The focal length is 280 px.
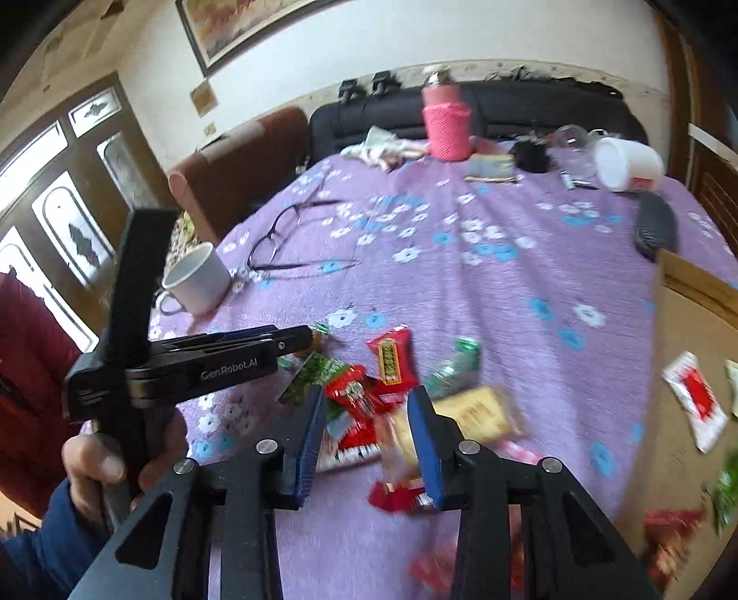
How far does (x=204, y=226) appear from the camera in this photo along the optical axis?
47.00 inches

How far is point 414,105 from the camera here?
1.101 metres

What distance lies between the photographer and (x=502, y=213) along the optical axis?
292 millimetres

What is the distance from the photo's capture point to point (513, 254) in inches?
9.44

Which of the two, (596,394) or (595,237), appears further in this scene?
(595,237)

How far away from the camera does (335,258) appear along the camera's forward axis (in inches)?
12.67

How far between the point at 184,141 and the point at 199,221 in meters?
1.713

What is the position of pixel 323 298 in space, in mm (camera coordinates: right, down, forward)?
(-41, -20, 283)

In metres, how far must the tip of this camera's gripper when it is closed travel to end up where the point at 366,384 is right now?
0.048

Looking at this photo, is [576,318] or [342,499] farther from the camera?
[576,318]

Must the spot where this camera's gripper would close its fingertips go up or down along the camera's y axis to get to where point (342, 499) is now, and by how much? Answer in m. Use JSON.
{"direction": "down", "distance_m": 0.077}

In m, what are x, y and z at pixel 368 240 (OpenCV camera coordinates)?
(0.004, -0.092, 0.325)

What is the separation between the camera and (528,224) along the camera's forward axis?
26.8 cm

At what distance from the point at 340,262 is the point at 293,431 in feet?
0.815

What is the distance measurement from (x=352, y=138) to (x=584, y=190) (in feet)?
4.410

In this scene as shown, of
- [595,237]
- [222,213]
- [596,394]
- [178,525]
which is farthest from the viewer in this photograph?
[222,213]

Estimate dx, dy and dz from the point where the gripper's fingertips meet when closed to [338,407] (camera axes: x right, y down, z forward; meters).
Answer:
(-0.018, 0.022, 0.051)

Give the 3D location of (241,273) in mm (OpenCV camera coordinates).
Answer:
(-164, -60, 351)

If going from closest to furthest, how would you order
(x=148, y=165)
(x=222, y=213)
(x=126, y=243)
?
(x=126, y=243) < (x=222, y=213) < (x=148, y=165)

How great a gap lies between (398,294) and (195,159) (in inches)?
52.56

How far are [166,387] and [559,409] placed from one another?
22.1cm

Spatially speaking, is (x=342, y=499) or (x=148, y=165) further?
(x=148, y=165)

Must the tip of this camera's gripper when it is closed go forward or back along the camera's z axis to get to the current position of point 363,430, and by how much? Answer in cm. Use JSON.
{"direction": "forward", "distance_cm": 4.0}

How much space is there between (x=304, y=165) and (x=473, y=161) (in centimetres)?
135.4

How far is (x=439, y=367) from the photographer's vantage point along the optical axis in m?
0.195

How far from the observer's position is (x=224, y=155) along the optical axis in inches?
43.41

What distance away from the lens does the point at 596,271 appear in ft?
0.657
